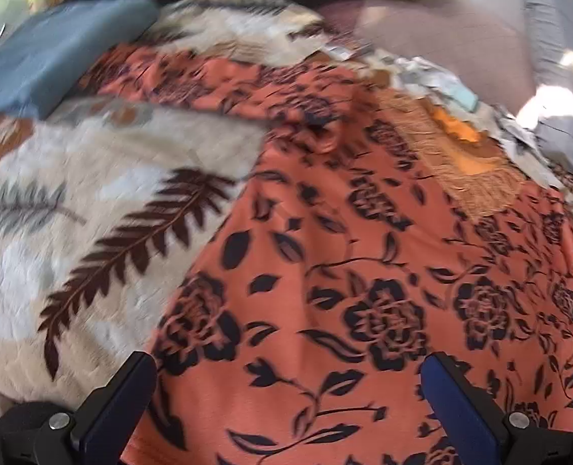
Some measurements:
> Next, the distance between point (453, 251) and point (276, 71).
A. 31.5 cm
B. 61.3 cm
A. 31.5 cm
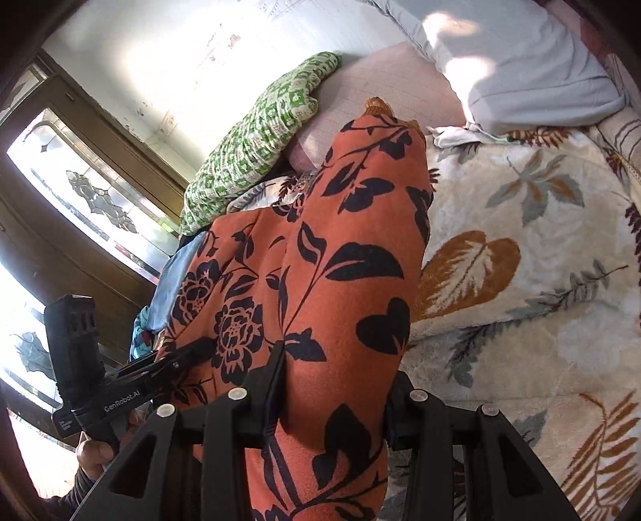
> Next, the distance between point (433, 235) and point (201, 209).
A. 71.8 cm
B. 48.9 cm
C. 105.5 cm
D. 33.3 cm
A. 71.8 cm
